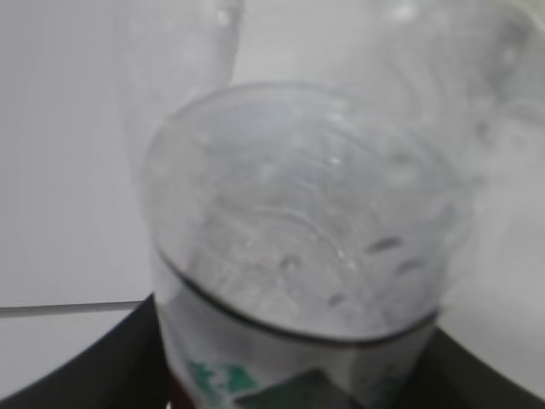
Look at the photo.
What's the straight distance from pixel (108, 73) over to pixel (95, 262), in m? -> 0.150 meters
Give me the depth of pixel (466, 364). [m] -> 0.080 meters
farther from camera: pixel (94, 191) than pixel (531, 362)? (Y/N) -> Y
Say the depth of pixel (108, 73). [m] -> 0.326 meters
